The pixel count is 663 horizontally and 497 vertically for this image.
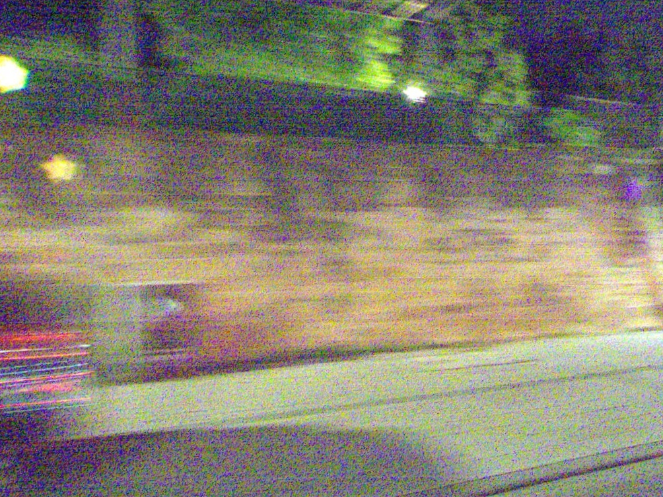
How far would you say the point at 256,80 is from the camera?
10168 millimetres

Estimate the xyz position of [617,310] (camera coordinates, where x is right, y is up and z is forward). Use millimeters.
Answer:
(4892, -1036, 10560)

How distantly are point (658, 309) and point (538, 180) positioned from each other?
3.39 m

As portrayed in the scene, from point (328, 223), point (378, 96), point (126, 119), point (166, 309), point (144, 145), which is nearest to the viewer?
point (166, 309)

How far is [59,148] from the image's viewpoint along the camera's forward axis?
24.7 ft

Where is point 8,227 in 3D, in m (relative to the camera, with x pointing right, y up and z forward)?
(-3.26, 0.22, 7.34)

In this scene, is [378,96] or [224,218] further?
[378,96]

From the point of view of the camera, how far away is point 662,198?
11.2 metres

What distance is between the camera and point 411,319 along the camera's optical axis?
9014 millimetres

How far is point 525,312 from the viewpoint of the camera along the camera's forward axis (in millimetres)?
9817

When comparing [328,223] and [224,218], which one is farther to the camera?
[328,223]

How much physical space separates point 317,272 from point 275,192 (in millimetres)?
1110

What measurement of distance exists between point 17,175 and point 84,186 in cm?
62

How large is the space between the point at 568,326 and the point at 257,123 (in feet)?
18.7

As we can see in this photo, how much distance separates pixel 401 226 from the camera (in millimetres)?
9030

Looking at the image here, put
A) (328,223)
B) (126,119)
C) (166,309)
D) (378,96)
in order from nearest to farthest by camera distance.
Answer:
(166,309) → (328,223) → (126,119) → (378,96)

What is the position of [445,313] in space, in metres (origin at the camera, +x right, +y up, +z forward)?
(1.63, -0.90, 9.20)

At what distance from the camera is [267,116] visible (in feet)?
32.6

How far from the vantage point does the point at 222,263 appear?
8.13 metres

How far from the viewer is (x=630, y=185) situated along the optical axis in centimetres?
1089

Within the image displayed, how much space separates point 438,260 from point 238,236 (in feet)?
9.39

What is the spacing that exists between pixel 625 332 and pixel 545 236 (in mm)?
2030

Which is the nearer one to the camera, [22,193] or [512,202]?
[22,193]
